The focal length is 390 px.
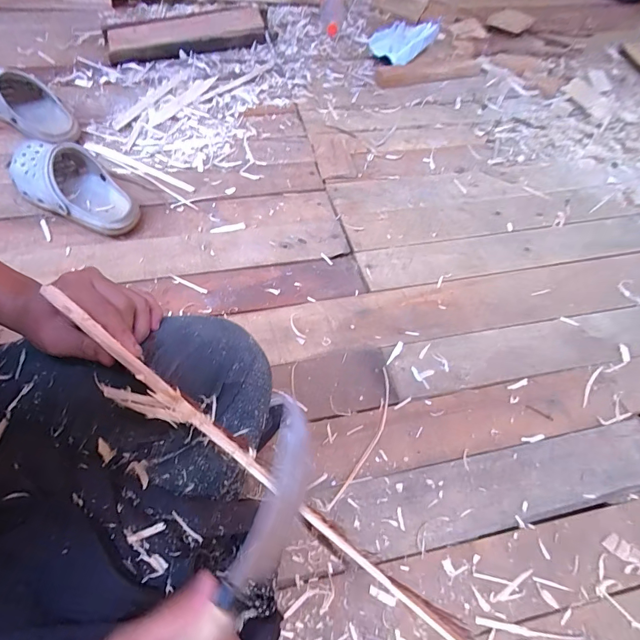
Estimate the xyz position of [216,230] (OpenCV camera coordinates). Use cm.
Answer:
(-19.4, -16.1, 70.3)

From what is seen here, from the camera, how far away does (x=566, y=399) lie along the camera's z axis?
0.635 metres

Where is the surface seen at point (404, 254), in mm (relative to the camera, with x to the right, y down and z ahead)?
(147, -116, 749)

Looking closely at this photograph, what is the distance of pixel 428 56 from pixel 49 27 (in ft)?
3.169

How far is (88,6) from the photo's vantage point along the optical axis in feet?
3.262

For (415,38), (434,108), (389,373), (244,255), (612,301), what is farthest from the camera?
(415,38)

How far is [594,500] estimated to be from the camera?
552mm

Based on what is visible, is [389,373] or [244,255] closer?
[389,373]

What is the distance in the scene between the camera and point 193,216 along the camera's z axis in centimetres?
72.0

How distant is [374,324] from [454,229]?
0.286 m

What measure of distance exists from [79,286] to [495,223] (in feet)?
2.530

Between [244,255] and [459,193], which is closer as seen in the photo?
[244,255]

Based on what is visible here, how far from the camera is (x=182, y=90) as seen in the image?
35.20 inches

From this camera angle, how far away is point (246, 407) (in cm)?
32.4

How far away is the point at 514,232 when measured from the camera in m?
0.824

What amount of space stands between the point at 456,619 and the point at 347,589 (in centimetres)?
12.6

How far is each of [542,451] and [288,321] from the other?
0.405m

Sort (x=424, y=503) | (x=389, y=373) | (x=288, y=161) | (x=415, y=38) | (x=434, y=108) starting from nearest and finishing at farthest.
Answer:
(x=424, y=503) < (x=389, y=373) < (x=288, y=161) < (x=434, y=108) < (x=415, y=38)

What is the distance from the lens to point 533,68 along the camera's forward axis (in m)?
1.141

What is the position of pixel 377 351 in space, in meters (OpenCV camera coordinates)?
(0.083, 0.052, 0.621)

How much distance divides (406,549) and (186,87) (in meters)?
1.008

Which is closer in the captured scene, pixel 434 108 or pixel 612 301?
pixel 612 301

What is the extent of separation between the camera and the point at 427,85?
1.052 meters
